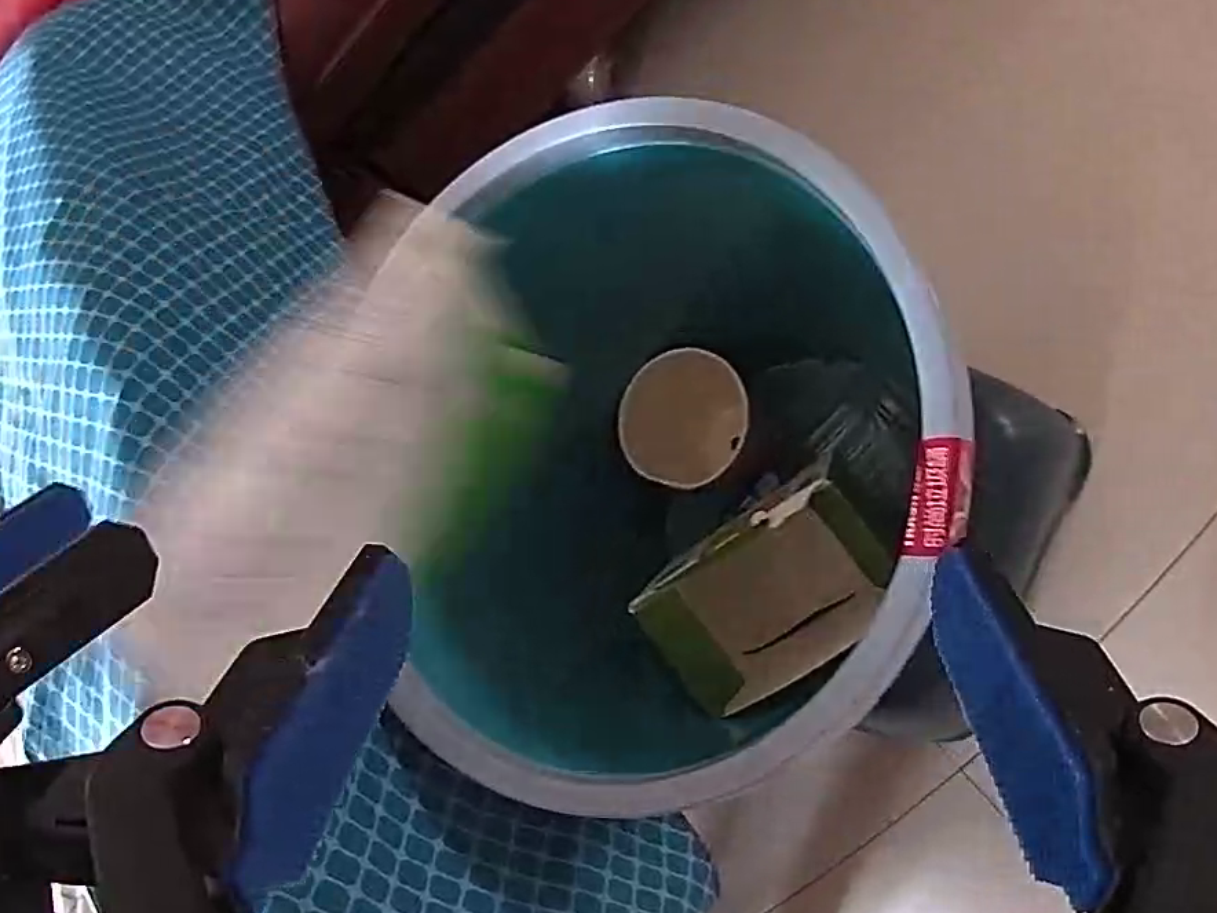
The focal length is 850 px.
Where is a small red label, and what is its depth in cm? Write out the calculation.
Location: (942, 499)
Edges: (929, 561), (950, 436)
Size in pixels = sqrt((950 - 929)^2 + (561 - 436)^2) = 127 px
Actual size: about 3.2 cm
Depth = focal length * actual size / size in pixels = 850 * 3.2 / 127 = 21.4 cm
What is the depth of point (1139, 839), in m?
0.062
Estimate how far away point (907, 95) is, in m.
0.719
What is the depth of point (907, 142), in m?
0.708
